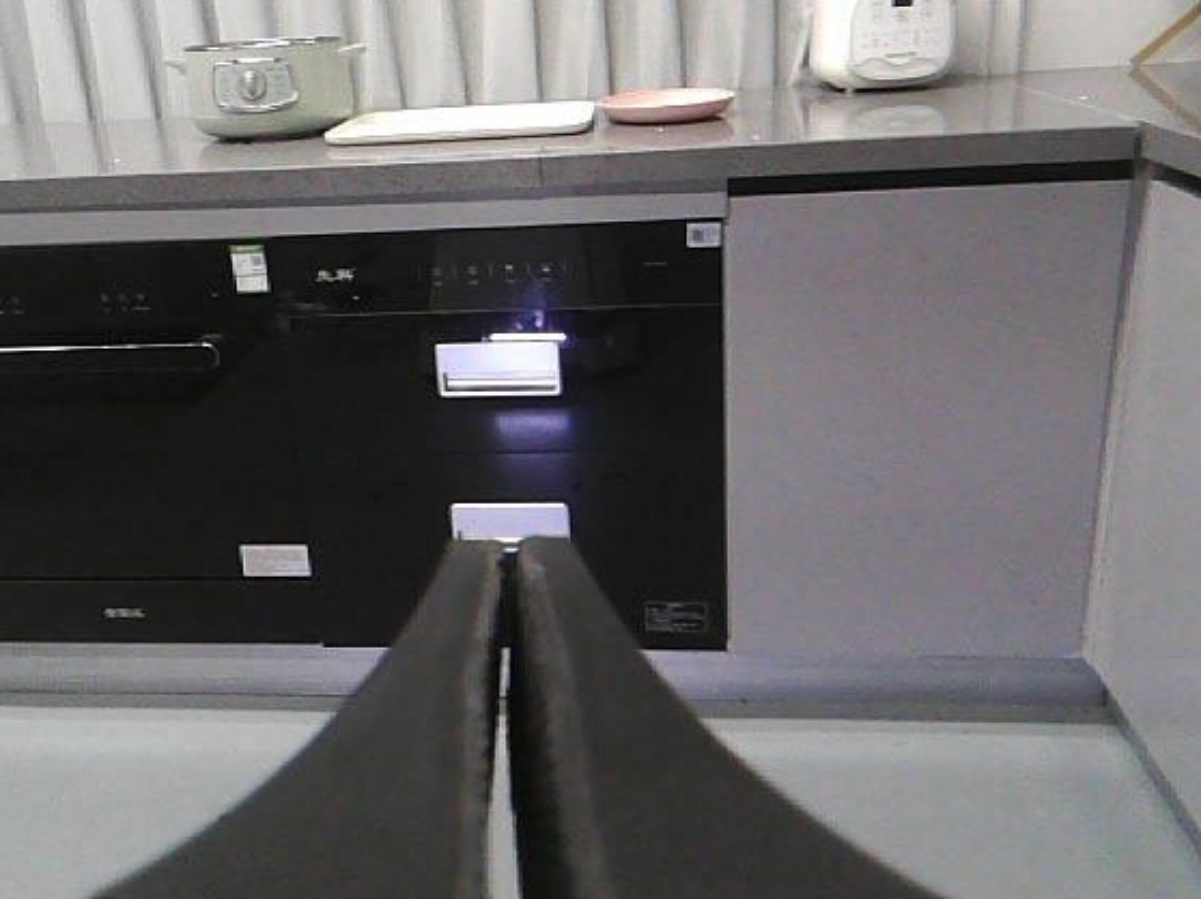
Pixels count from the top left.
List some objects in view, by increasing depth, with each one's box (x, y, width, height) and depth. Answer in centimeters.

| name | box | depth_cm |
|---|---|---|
| pink plate | [598, 88, 136, 37] | 146.7 |
| silver cooking pot | [166, 37, 198, 101] | 152.7 |
| white cutting board | [325, 101, 271, 45] | 156.0 |

